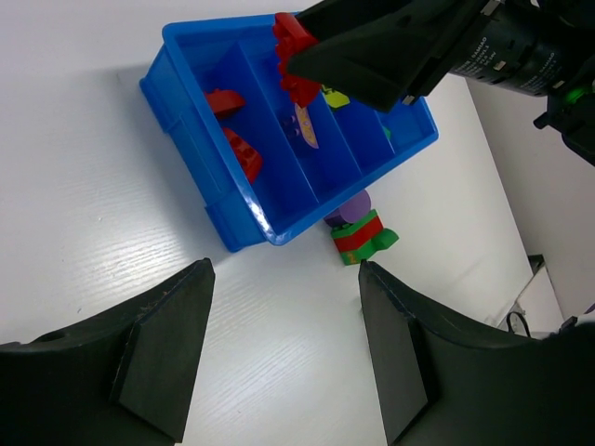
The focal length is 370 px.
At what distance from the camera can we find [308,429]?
1.261 feet

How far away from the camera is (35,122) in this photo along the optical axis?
11.21 inches

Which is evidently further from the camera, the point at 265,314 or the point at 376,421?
the point at 376,421

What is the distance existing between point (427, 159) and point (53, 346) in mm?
656

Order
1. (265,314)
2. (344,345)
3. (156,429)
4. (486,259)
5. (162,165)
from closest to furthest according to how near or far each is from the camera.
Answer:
(156,429) → (162,165) → (265,314) → (344,345) → (486,259)

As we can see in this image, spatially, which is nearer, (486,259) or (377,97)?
(377,97)

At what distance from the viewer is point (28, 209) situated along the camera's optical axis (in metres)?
0.271

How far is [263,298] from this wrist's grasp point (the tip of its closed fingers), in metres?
0.244

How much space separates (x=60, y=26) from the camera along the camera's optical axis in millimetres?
310

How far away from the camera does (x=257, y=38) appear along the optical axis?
0.369 m

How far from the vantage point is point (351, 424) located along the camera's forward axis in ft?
1.387

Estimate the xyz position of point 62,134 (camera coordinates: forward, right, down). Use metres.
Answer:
(0.295, -0.195, -0.073)

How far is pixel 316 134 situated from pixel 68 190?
265mm

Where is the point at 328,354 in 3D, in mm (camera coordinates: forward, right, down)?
(422, 32, 152)

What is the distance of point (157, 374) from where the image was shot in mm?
93

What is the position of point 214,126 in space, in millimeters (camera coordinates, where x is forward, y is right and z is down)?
(292, -70, -77)

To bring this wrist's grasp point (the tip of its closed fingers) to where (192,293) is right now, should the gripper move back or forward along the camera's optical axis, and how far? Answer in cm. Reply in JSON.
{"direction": "back", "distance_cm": 2.6}

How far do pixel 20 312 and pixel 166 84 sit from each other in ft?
0.688

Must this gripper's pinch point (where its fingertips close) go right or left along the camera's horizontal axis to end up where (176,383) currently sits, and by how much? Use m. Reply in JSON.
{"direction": "left", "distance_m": 0.030}

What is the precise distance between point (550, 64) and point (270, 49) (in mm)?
281

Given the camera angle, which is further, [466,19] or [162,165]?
[162,165]

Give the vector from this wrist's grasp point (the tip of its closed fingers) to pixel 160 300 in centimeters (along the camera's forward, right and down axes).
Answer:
(-5.0, -3.2, 0.3)

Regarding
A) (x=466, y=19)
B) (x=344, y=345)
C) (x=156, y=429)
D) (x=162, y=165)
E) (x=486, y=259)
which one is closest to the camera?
(x=156, y=429)

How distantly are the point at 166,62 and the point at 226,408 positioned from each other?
1.011ft

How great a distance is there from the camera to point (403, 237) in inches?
21.92

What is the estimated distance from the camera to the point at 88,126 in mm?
309

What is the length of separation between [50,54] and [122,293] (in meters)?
0.208
